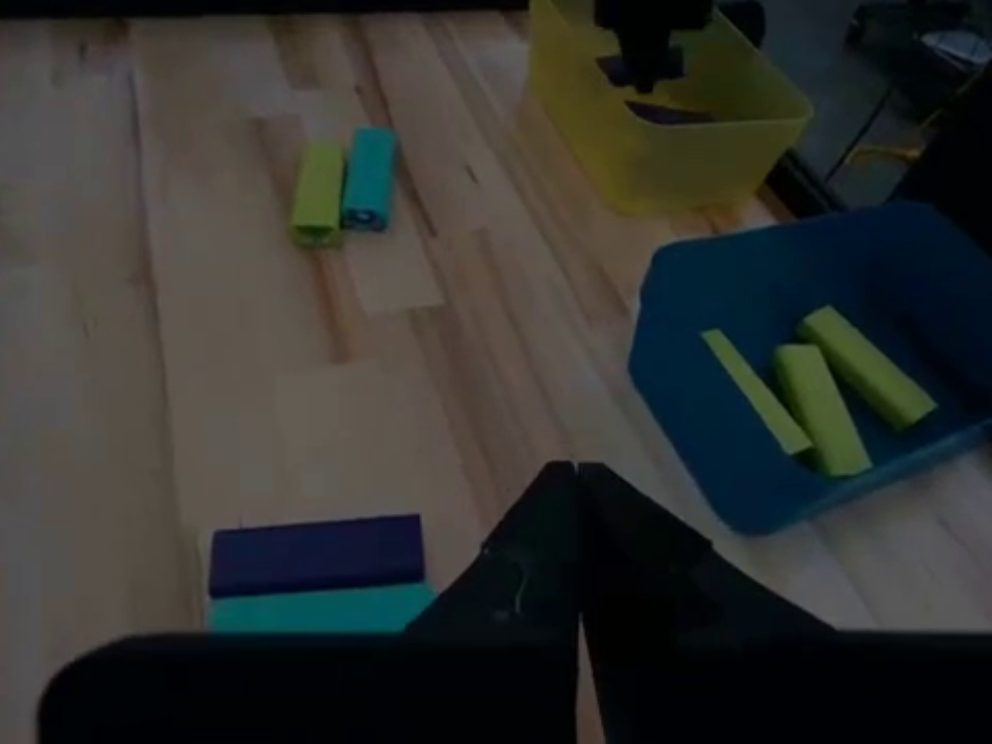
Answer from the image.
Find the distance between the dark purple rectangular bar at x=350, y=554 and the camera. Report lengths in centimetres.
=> Around 24.9 centimetres.
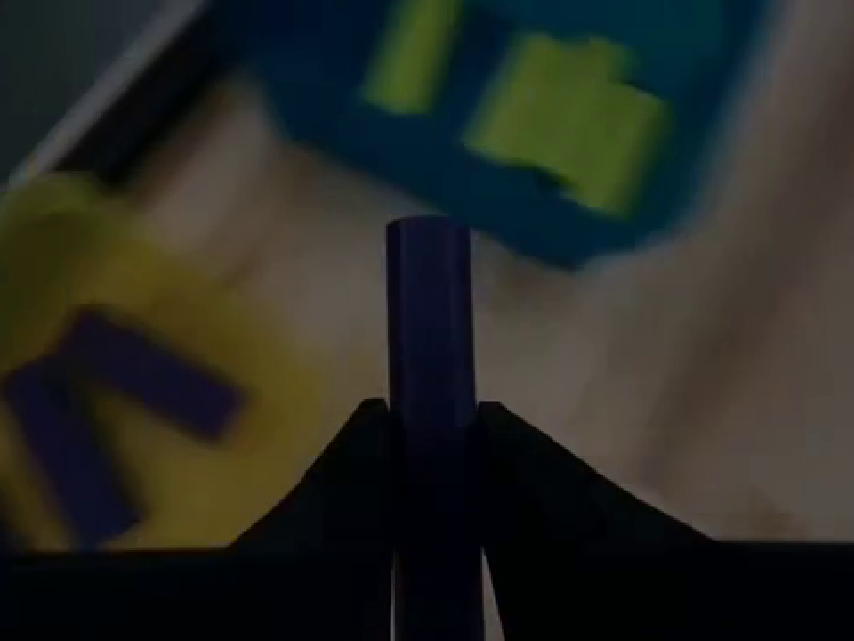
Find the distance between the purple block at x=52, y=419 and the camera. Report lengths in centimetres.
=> Around 21.7 centimetres.
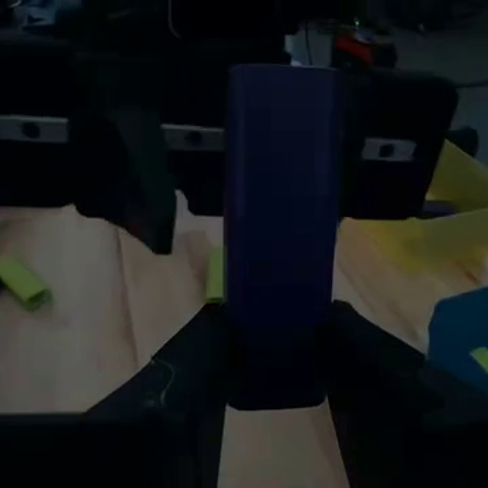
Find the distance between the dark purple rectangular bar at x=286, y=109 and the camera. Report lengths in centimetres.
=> Around 9.0 centimetres.
